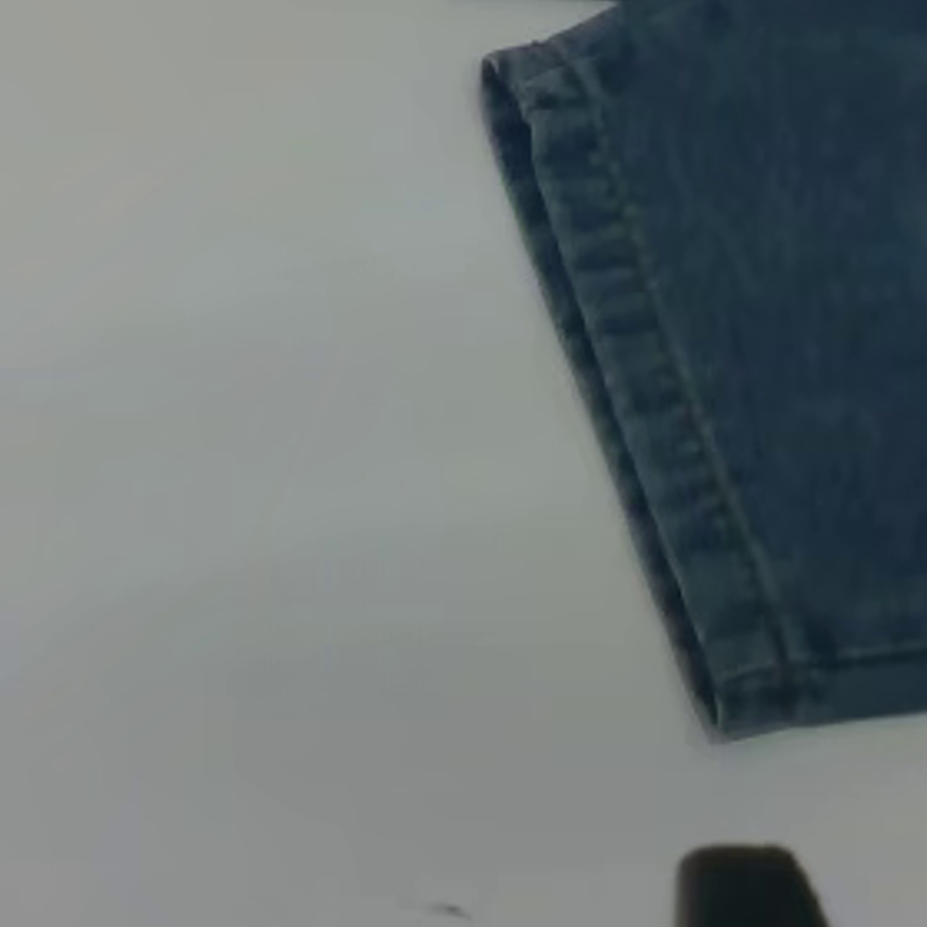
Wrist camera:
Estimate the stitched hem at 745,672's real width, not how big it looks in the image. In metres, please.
0.021 metres
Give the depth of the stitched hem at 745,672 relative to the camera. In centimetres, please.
39.0 centimetres
